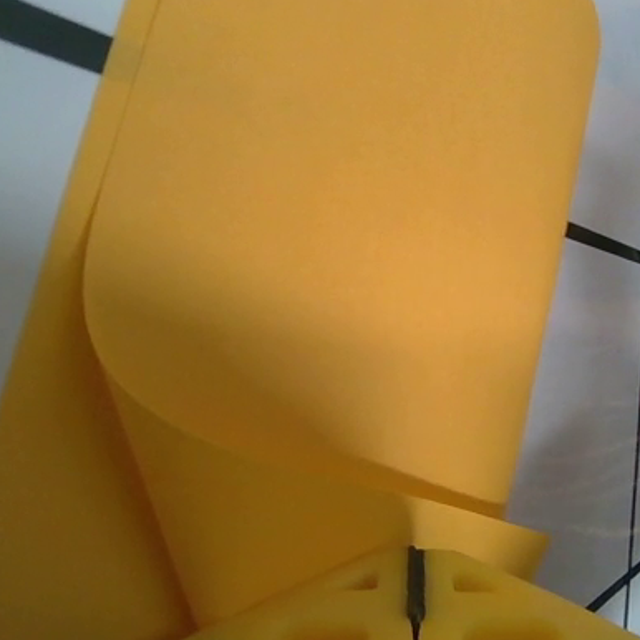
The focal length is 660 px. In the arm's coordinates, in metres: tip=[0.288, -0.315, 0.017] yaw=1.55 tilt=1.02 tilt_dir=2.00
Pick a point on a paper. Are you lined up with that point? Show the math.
Paper: pixel (345, 224)
Spot straight below the gripper: (364, 566)
Error right in the image ≈ -0.005 m
Error up in the image ≈ 0.051 m
Image right, in the arm's axes = (cos(yaw), sin(yaw)) = (cos(1.55), sin(1.55)) = (0.021, 1.000)
Image up, in the arm's axes = (-sin(yaw), cos(yaw)) = (-1.000, 0.021)
Move = error right · image right + error up · image up = -0.005 · (0.021, 1.000) + 0.051 · (-1.000, 0.021) = (-0.051, -0.004) m
New position = tip + move = (0.288, -0.315) + (-0.051, -0.004) = (0.237, -0.319) m
Distance to move = √((-0.051)² + (-0.004)²) = 0.051 m
Lined up (within 0.02 m)? 0.051 ≥ 0.02, so no
